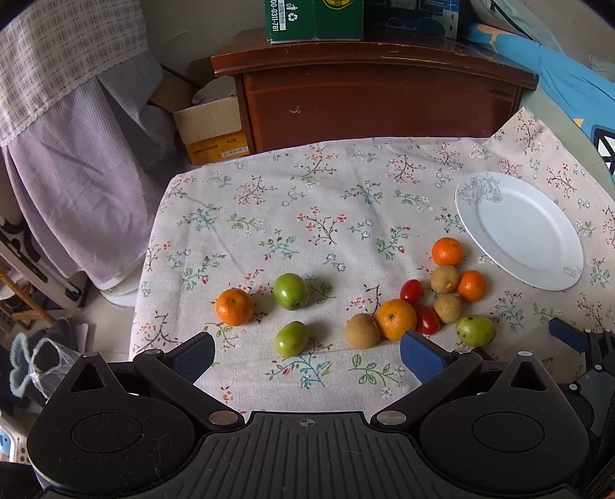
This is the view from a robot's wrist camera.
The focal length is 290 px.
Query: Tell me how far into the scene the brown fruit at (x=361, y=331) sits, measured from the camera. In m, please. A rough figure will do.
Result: 0.22 m
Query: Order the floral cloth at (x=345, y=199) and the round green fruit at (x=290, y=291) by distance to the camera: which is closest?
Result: the round green fruit
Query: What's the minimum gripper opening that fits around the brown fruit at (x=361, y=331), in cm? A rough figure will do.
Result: 3 cm
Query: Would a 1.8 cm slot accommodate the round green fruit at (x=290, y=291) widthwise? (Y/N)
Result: N
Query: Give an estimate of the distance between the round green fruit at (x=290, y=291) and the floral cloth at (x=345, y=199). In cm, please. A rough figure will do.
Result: 15 cm
